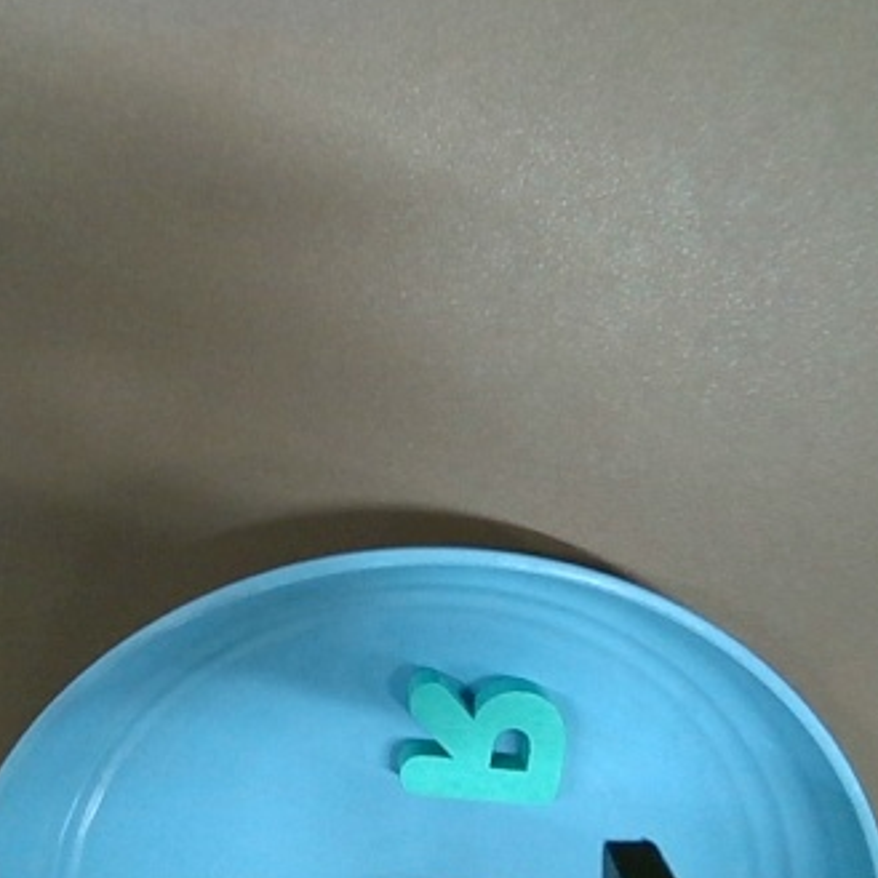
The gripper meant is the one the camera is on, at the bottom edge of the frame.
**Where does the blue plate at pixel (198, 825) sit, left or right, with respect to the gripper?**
left

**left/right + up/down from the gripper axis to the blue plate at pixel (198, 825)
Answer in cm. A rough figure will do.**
left: 3cm, down: 2cm

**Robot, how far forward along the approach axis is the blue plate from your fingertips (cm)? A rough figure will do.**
approximately 6cm

